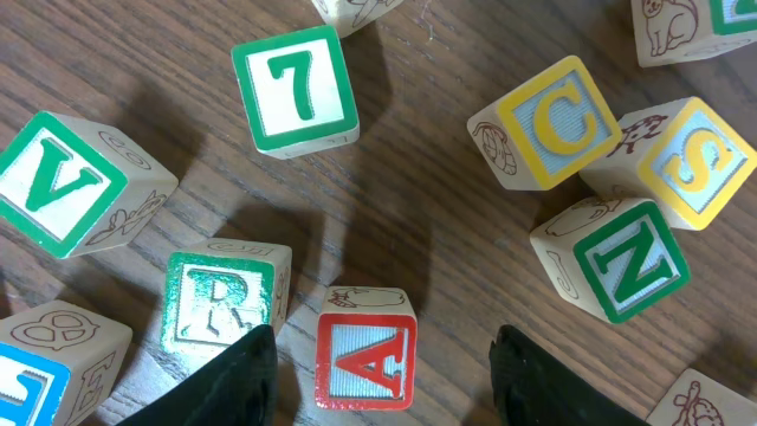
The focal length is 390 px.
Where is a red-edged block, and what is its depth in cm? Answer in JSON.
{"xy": [367, 324], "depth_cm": 11.2}
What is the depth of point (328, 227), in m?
0.140
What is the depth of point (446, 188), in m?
0.141
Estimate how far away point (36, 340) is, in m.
0.112
